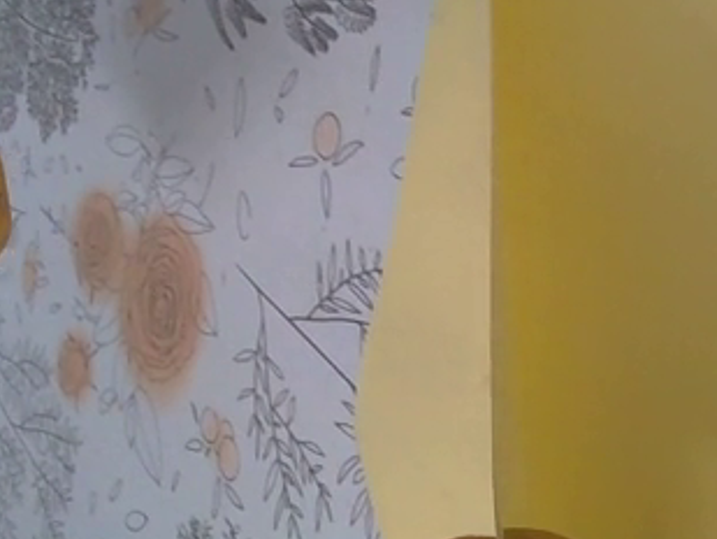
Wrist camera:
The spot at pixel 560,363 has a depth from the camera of 0.132 m.
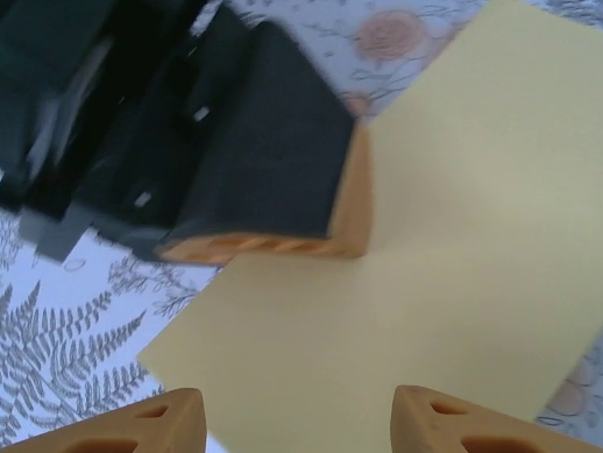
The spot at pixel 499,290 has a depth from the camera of 0.152 m.
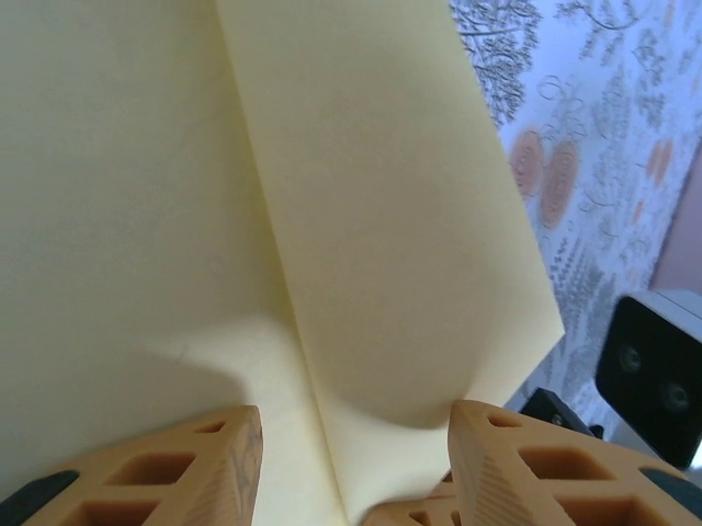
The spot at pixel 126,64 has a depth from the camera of 0.062 m.
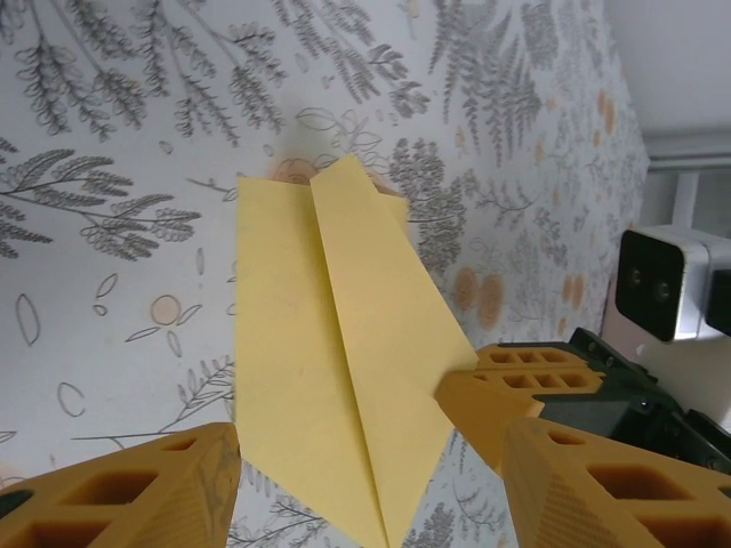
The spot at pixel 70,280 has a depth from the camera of 0.117 m.
